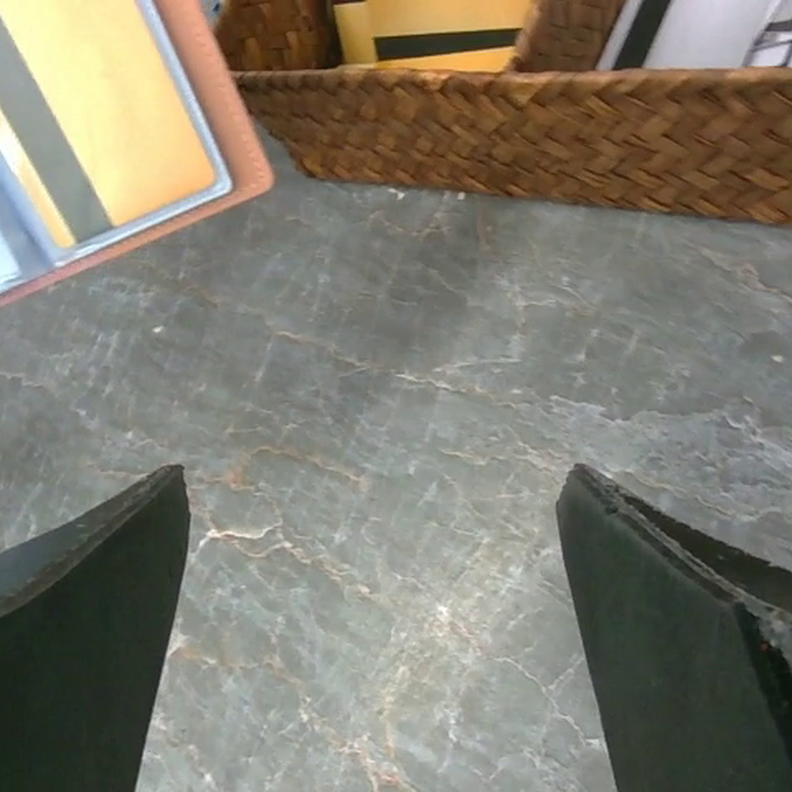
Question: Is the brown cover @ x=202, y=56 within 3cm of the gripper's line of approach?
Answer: No

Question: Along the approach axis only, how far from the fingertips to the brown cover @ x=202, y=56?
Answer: 12.9cm

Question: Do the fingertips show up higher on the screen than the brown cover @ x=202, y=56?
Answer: No

